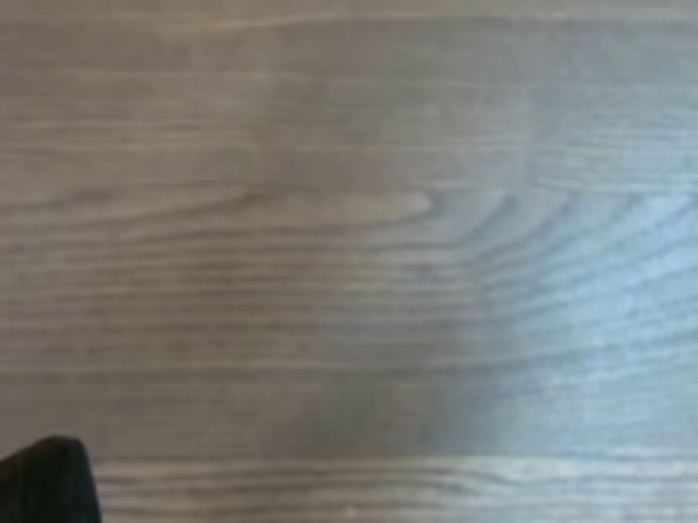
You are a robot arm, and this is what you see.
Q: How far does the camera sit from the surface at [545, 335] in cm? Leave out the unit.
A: 44.8
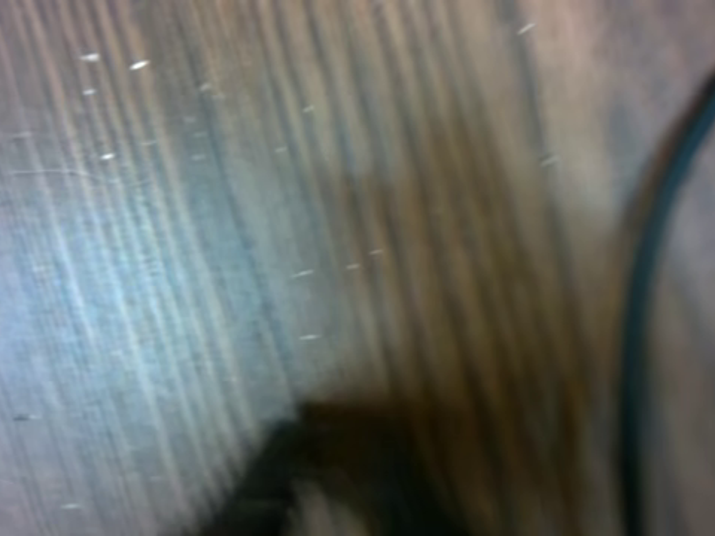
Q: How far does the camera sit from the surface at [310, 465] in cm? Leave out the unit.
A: 10.2
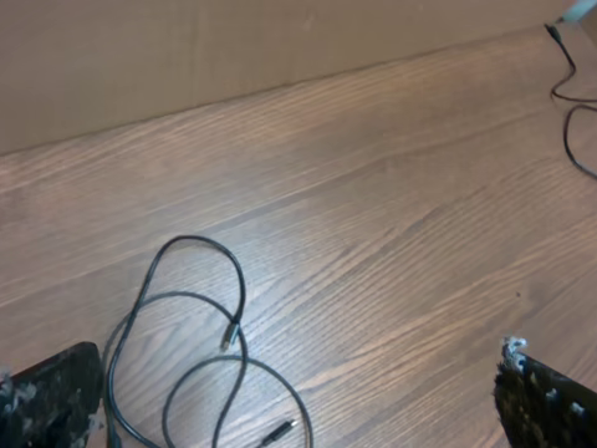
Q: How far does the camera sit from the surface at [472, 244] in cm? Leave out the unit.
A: 59.3
